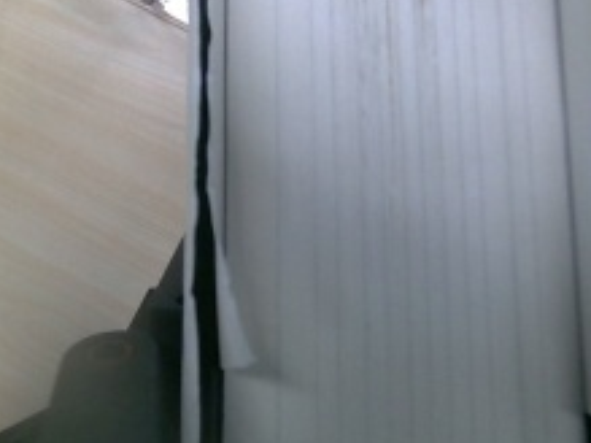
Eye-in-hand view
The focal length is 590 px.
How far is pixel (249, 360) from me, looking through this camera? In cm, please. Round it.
About 7 cm from the camera.
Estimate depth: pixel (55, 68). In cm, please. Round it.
I'd say 31 cm.
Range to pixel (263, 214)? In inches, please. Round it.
Its depth is about 3 in.
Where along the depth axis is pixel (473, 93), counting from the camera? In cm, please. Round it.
Pixel (473, 93) sits about 7 cm away.
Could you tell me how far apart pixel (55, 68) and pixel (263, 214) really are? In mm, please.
Roughly 275 mm in a straight line.
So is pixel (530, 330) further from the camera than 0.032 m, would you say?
yes
